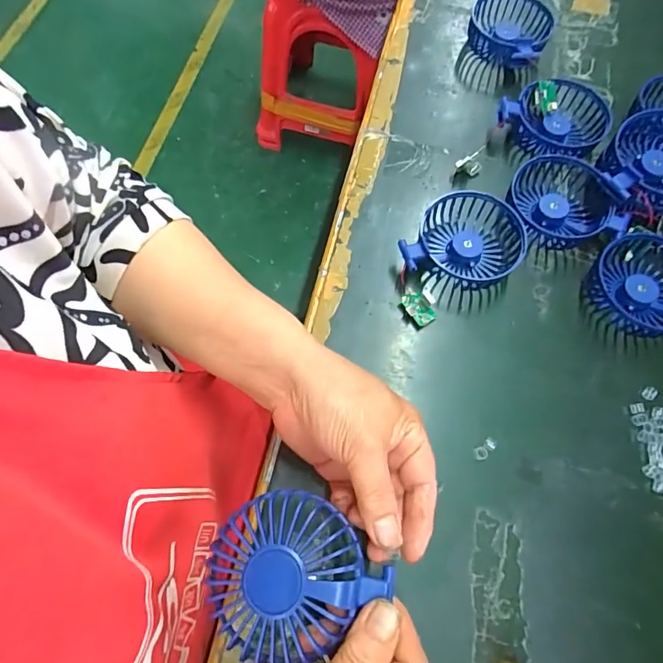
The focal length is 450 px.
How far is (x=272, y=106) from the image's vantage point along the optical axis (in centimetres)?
118.5

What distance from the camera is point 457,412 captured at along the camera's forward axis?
356mm

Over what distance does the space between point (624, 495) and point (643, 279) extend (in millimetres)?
177

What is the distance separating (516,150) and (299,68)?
1.316m

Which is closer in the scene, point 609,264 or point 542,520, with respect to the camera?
point 542,520

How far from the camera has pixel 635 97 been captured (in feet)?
1.479

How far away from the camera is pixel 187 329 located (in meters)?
0.300

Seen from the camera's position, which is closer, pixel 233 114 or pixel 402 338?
pixel 402 338

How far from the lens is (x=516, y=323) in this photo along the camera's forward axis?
1.260 ft

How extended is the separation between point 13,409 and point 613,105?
57.4cm

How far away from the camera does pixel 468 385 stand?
36.4 centimetres

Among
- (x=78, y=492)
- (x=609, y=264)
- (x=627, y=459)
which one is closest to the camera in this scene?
(x=78, y=492)

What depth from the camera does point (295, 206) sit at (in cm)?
125.5

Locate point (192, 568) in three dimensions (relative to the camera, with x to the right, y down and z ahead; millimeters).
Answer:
(-96, 164, 311)

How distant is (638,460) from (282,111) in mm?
1144

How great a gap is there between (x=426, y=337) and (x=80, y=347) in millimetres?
259

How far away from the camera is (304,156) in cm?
129.3

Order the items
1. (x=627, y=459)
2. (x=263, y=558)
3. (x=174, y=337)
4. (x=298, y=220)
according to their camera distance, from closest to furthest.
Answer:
(x=263, y=558) < (x=174, y=337) < (x=627, y=459) < (x=298, y=220)

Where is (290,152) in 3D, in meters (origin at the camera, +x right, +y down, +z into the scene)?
(-0.118, -0.518, 1.305)

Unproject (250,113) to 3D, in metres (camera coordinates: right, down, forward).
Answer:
(-0.236, -0.633, 1.302)

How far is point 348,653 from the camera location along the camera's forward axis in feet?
0.732

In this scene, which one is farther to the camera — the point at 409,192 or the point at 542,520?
the point at 409,192

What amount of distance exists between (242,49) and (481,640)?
1.696 metres
